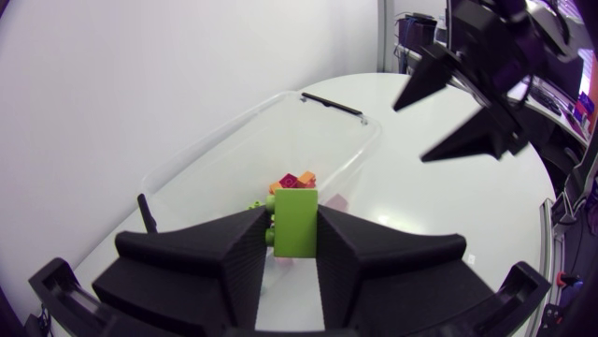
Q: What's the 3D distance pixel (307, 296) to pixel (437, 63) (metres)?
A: 0.339 metres
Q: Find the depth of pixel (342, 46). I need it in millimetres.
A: 897 millimetres
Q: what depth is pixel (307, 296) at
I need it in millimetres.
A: 257 millimetres
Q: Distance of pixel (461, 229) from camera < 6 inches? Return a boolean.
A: False
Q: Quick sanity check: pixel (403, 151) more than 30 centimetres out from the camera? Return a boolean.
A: True
